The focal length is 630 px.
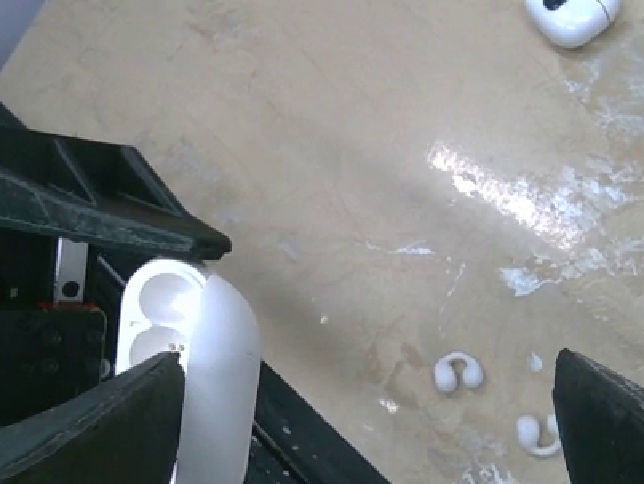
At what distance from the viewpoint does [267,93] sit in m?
0.479

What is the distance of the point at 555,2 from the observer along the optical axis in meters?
0.362

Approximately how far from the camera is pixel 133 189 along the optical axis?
0.684 ft

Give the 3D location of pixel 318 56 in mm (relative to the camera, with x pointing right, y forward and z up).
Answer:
(-2, 465, 133)

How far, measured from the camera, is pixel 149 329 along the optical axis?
0.159 metres

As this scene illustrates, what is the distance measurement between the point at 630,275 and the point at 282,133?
0.843 ft

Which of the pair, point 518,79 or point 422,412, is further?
point 518,79

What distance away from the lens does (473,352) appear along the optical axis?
0.354 metres

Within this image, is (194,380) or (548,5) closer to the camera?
(194,380)

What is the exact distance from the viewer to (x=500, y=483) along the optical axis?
0.327 m

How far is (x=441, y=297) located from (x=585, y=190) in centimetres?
10.2

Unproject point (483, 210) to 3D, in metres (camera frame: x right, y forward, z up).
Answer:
(0.097, 0.374, 0.019)

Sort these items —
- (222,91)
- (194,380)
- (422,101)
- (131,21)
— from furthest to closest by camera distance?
(131,21) → (222,91) → (422,101) → (194,380)

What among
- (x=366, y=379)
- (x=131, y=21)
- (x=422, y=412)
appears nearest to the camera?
(x=422, y=412)

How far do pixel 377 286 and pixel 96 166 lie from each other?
218 mm

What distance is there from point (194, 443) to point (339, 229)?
10.81 inches

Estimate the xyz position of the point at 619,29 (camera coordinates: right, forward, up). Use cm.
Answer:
(17.4, 36.3, 12.5)

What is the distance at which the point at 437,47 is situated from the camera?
42.0 centimetres

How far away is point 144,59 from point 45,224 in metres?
0.426

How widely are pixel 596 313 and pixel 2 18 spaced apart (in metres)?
0.634

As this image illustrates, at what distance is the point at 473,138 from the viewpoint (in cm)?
38.9

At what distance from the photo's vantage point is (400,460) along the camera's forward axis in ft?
1.173

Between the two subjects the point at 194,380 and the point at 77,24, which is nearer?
the point at 194,380
